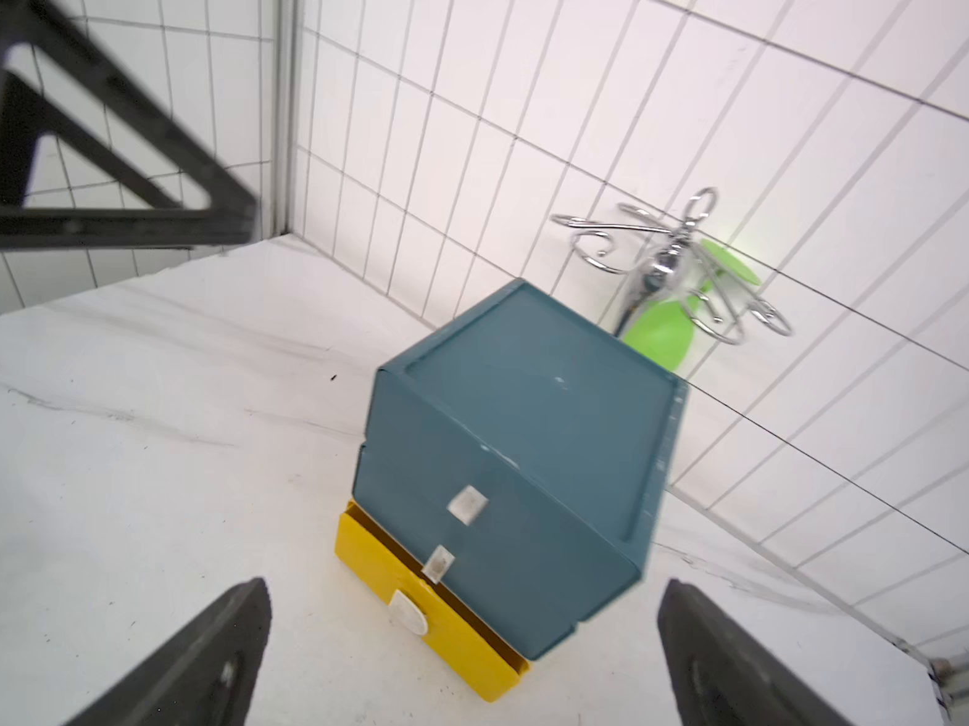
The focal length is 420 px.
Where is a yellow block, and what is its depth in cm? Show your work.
Location: (462, 638)
Endpoints: (339, 527), (512, 686)
Size in the image = √((512 - 339)² + (686 - 527)²) = 235 px
Actual size ≈ 18.4 cm
Distance = focal length × actual size / size in the image = 420 × 18.4 / 235 = 32.9 cm
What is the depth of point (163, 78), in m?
0.542
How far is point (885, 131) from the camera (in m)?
0.363
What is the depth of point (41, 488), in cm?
36.7
